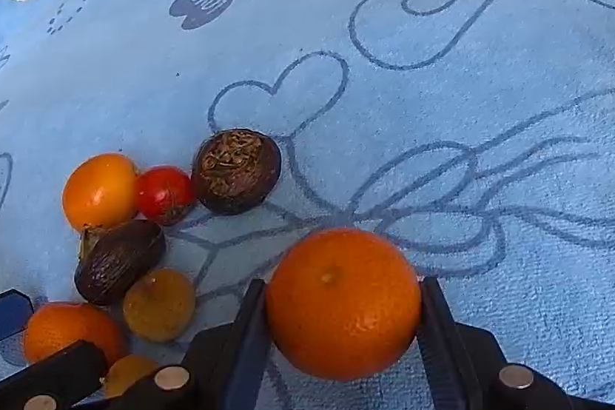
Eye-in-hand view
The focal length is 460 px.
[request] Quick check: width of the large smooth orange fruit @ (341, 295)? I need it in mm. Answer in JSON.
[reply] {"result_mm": 37}
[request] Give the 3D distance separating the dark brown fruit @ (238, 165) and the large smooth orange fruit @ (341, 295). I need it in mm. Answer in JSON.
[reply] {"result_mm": 97}
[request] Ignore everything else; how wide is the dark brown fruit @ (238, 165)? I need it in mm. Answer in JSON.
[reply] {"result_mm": 38}
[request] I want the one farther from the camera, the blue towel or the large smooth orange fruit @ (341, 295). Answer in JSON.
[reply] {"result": "blue towel"}
